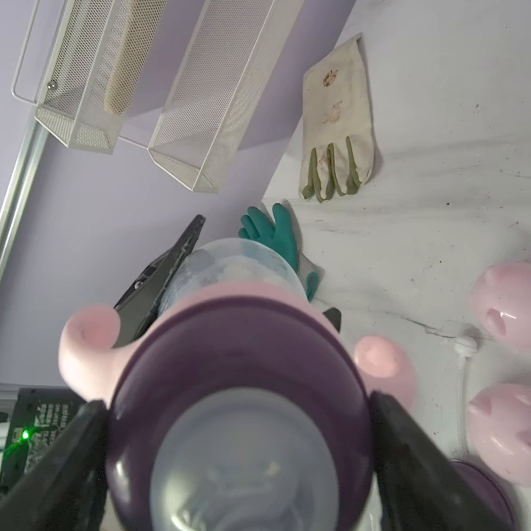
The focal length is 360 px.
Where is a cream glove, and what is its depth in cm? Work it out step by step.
Position in the image: (337, 161)
Opposite edges: (335, 192), (342, 44)
Apparent size = sqrt((342 - 335)^2 + (192 - 44)^2) = 148 px
True size: about 23.7 cm
Depth = focal length * true size / apparent size = 360 * 23.7 / 148 = 57.6 cm
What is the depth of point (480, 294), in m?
0.30
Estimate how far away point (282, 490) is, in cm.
7.3
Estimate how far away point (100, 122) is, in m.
0.44
